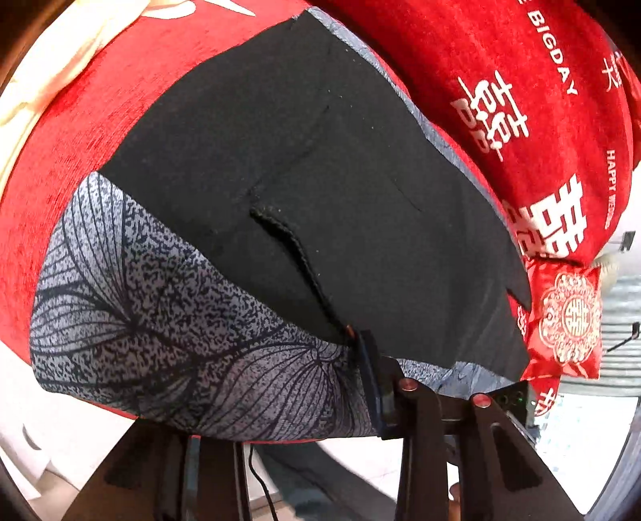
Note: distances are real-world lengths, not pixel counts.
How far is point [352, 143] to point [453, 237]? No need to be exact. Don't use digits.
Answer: fifteen centimetres
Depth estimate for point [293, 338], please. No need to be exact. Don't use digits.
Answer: ten centimetres
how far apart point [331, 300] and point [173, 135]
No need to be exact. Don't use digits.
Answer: eleven centimetres
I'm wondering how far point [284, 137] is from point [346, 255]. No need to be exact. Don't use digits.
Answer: eight centimetres
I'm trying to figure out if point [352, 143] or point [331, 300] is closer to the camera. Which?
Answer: point [331, 300]
